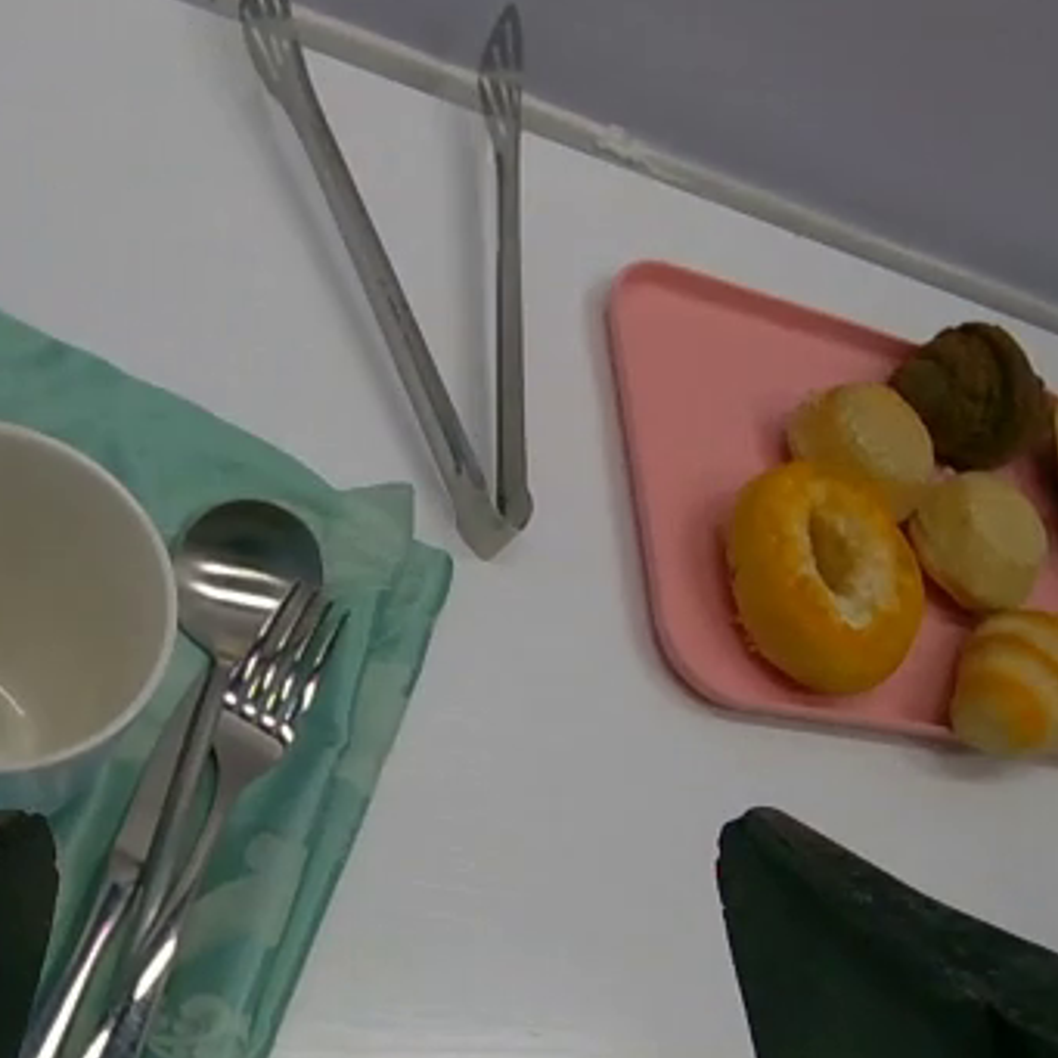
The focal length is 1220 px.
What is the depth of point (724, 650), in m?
0.478
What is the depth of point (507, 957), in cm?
38.4
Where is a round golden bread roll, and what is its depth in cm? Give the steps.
Position in the image: (864, 435)
Edges: (809, 402), (931, 476)
Size in pixels = √((931 − 809)² + (476 − 402)²) = 143 px
True size ≈ 6.1 cm
Depth = focal length × true size ÷ size in pixels = 1220 × 6.1 ÷ 143 = 52.0 cm
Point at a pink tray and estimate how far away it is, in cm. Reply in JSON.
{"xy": [718, 361], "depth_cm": 55.2}
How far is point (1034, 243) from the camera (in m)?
0.689
